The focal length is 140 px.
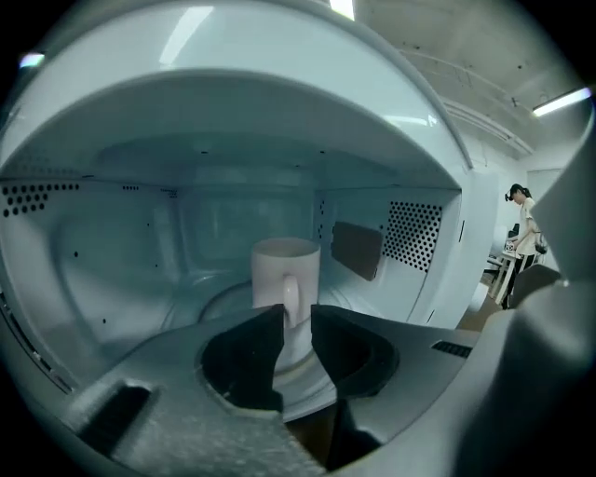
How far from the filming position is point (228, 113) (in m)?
0.066

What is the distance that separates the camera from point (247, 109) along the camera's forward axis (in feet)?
0.212
